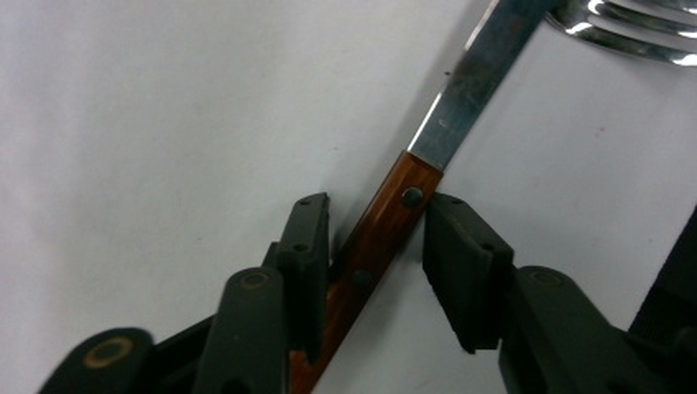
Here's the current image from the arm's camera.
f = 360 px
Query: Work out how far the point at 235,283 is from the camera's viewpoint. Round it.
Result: It's about 7 cm away.
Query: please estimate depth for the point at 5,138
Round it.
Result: That's 11 cm.
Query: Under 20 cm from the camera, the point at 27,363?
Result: Yes.
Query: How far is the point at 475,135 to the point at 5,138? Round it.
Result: Approximately 14 cm.
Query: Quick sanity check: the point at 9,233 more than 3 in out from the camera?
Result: Yes.
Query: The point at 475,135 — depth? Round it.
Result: The depth is 10 cm.
